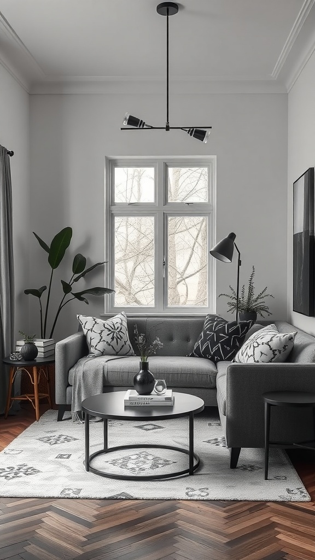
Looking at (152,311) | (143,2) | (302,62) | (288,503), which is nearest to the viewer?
(288,503)

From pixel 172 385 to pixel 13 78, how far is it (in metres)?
3.12

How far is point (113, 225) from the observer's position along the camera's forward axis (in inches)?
218

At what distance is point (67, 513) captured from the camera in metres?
2.59

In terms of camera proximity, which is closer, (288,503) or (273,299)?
(288,503)

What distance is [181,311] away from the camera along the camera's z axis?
5.49 m

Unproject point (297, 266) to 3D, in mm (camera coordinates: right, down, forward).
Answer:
(1199, -115, 4613)

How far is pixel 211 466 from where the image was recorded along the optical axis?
3250 millimetres

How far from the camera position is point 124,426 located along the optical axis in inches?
165

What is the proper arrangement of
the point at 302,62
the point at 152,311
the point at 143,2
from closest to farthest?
1. the point at 143,2
2. the point at 302,62
3. the point at 152,311

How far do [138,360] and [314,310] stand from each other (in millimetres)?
1451

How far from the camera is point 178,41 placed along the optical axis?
4.37m

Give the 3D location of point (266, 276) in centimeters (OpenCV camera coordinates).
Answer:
(107, -3, 531)

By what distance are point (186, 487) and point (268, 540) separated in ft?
2.14

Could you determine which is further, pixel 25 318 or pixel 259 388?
pixel 25 318

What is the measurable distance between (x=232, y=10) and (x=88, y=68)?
5.39 feet

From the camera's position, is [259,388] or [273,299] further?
[273,299]

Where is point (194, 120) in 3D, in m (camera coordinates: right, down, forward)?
(0.37, -1.58, 5.34)

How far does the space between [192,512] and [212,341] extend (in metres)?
2.16

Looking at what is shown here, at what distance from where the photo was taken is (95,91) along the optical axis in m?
5.35

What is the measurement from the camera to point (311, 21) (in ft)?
12.9

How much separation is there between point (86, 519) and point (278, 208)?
3.66 meters

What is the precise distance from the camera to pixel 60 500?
108 inches
